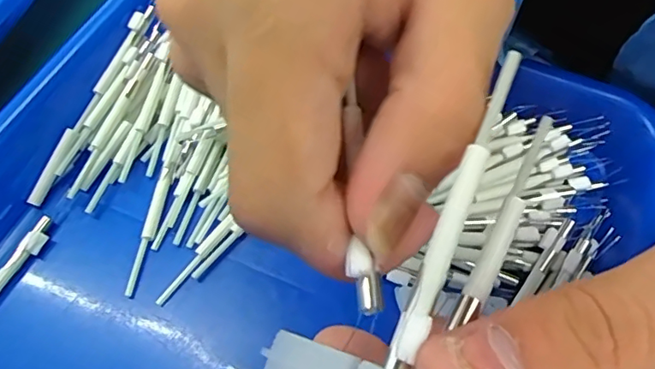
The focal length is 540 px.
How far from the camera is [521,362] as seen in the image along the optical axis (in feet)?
0.274

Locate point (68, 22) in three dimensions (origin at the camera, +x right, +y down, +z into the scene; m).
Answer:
(-0.133, -0.084, 0.284)

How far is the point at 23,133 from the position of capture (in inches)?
8.55

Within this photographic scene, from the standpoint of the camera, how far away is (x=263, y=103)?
0.099m

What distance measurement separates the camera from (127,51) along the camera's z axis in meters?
0.241

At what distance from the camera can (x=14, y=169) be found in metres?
0.216

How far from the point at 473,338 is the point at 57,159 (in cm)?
19.4

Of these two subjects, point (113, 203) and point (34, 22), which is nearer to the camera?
point (113, 203)

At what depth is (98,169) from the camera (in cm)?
22.7

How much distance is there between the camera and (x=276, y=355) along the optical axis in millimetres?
95

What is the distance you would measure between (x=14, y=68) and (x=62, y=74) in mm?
55

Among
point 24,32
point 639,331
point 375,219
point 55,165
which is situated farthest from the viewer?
point 24,32

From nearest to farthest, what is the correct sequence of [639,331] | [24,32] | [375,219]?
[639,331], [375,219], [24,32]

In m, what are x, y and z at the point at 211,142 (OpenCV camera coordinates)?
(-0.047, -0.017, 0.219)

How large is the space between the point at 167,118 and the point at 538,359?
0.623 ft

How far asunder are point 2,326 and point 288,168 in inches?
6.33

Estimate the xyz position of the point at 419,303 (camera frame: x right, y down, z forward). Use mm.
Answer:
(16, 20, 92)

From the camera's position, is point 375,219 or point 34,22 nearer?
point 375,219

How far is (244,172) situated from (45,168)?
15.6 centimetres

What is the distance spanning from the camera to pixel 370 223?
102 millimetres

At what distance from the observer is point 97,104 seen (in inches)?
9.21

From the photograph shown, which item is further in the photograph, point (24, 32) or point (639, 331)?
point (24, 32)

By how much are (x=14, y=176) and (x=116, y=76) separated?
0.189ft
